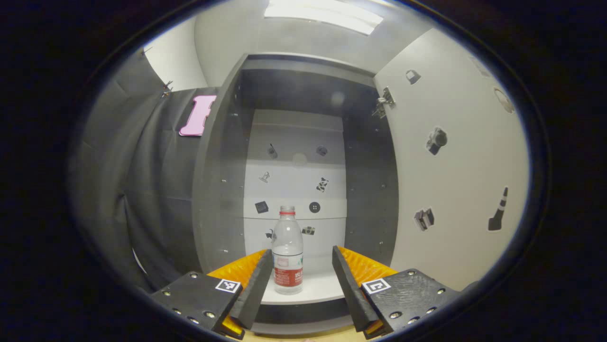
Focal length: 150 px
- Tell me how far into the scene the spot at pixel (240, 118) sits, measured from the camera. Give it in cm.
- 35.4 centimeters
- Camera distance of the spot at pixel (309, 218)? Give it in cm.
- 48.3 centimeters
- closest to cam between the spot at pixel (241, 148) and the open cabinet near (218, 190)?
- the open cabinet near (218, 190)
- Need depth of the bottle near (288, 252) from the camera. Give it in cm.
- 24.8 centimeters
- The spot at pixel (368, 250) and the spot at pixel (205, 104): which is further from the camera?
- the spot at pixel (205, 104)
- Q: distance between the bottle near (288, 252) and the open cabinet near (218, 190)? Give it in cm.
- 18.4 centimeters
- Guess how far the spot at pixel (272, 185) is from the lens. Give it in cm.
- 49.1 centimeters
- Checking: how far is the spot at pixel (325, 285) from my camera right now? Give it in cm.
- 26.8 centimeters
